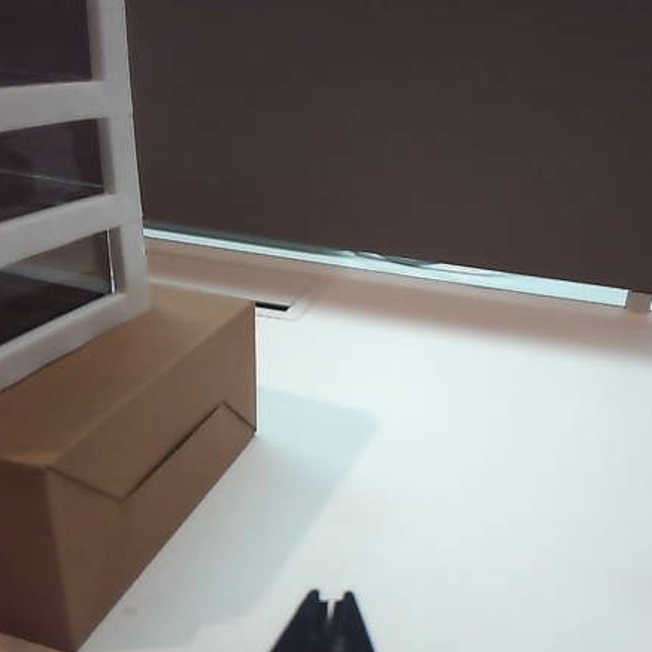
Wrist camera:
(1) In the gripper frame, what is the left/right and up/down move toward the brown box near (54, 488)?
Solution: Shift 4.6 in left and 3.4 in down.
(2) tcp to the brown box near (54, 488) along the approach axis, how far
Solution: Roughly 4.7 in ahead of the tips.
